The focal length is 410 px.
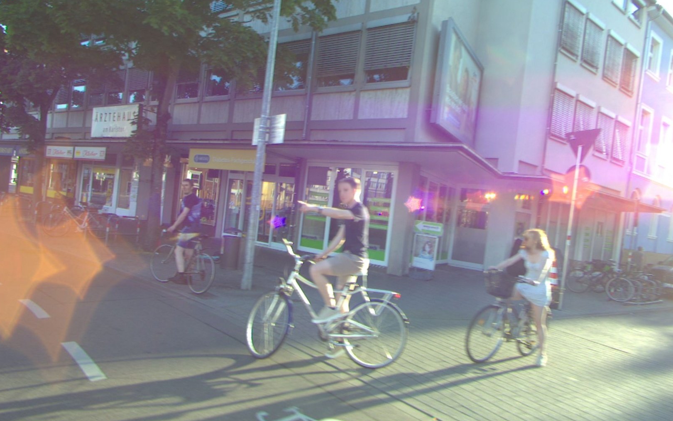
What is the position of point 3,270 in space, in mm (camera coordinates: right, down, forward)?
(-5825, 1012, 7070)

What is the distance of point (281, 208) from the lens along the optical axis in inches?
561

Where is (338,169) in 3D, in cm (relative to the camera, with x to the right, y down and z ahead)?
(7, -122, 1262)

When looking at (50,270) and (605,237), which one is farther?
(605,237)

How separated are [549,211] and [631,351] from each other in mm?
9709

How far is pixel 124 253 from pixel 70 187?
1543 cm

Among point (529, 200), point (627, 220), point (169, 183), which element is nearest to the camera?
point (529, 200)

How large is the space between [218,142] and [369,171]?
480cm

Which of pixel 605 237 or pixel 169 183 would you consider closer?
pixel 169 183

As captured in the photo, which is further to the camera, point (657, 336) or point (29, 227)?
point (29, 227)

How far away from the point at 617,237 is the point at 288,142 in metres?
16.6

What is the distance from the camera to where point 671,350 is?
742 cm

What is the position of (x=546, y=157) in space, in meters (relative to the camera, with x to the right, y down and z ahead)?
(7.79, -1.87, 15.35)

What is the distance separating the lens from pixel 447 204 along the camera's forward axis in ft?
49.7

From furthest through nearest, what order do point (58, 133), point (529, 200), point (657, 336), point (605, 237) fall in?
point (58, 133) > point (605, 237) > point (529, 200) > point (657, 336)

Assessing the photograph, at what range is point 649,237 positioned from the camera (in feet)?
71.1

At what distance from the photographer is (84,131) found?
68.7 ft

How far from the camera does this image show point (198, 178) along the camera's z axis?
18335 millimetres

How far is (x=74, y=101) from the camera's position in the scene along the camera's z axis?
2215 centimetres

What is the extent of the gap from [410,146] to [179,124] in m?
10.3

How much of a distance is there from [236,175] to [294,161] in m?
2.69

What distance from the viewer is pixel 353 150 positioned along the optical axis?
1025 centimetres

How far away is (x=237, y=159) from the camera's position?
12.7 metres
